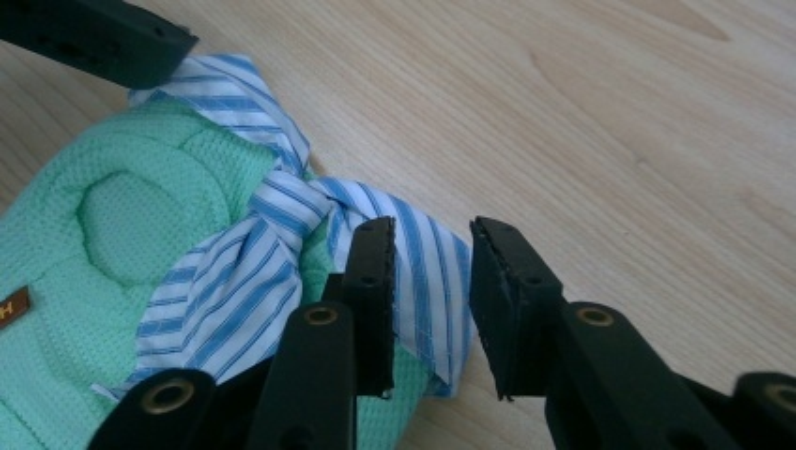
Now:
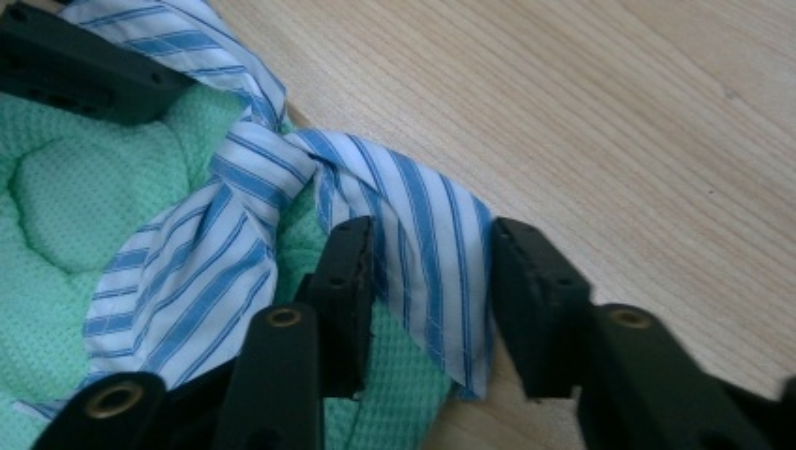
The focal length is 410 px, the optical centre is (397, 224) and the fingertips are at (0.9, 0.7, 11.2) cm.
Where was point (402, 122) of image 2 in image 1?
[388, 175]
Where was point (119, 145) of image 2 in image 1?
[168, 183]
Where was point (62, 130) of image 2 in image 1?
[118, 166]
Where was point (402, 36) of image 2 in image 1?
[389, 108]
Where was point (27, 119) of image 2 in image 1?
[90, 156]
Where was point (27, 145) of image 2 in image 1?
[90, 177]
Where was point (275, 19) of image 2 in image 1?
[289, 92]
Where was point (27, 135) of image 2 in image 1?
[90, 170]
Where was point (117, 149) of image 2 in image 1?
[167, 187]
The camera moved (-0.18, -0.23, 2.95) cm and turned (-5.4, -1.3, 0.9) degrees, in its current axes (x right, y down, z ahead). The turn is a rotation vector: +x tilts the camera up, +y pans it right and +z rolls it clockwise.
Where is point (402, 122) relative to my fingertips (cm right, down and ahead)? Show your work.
Same point in image 1: (388, 175)
Lens distortion: small, but the shift is too small to rely on once the turn is undone
Depth by eye ≈ 11.9 cm
Right of the camera = (x - centre x) × depth / focal length = (402 - 397) × 11.9 / 410 = 0.1 cm
Down from the camera = (y - centre y) × depth / focal length = (122 - 224) × 11.9 / 410 = -3.0 cm
From the fingertips = (right, down, depth) - fingertips = (0.1, -3.0, 11.9) - (0.9, 0.7, 11.2) = (-0.8, -3.7, 0.7) cm
Between the fingers? no
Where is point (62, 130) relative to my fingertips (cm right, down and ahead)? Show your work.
Same point in image 1: (118, 166)
Lens distortion: small
With the camera's turn undone = (118, 166) rotated by (5.4, 1.3, -0.9) degrees = (126, 131)
Disparity in x = 126 - 62 = 64 px
Pixels from centre = 126 - 397 = -271 px
Depth = (focal length × move right - pixels from centre × move ahead) / disparity = (410 × (-0.18) - (-271) × 2.95) / 64 = (-73.8 - (-799.45)) / 64 = 725.65 / 64 = 11.3 cm
Right of the camera = (x - centre x) × depth / focal length = (62 - 397) × 11.3 / 410 = -9.2 cm
Down from the camera = (y - centre y) × depth / focal length = (130 - 224) × 11.3 / 410 = -2.6 cm
From the fingertips = (right, down, depth) - fingertips = (-9.2, -2.6, 11.3) - (0.9, 0.7, 11.2) = (-10.1, -3.3, 0.1) cm
Between the fingers? no
